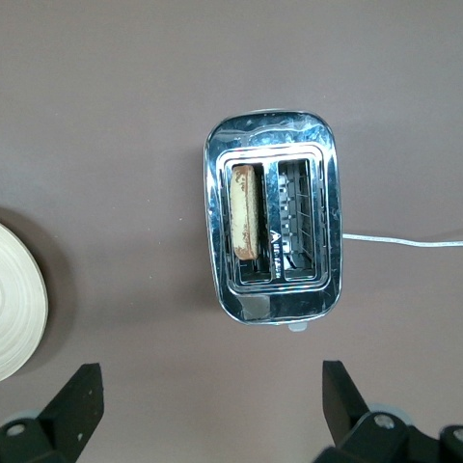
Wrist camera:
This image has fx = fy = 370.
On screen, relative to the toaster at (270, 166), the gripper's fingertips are lower.
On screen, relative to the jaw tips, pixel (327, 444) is lower.
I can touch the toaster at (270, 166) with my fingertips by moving 2.0 inches to the right, 4.1 inches up and 10.5 inches forward.
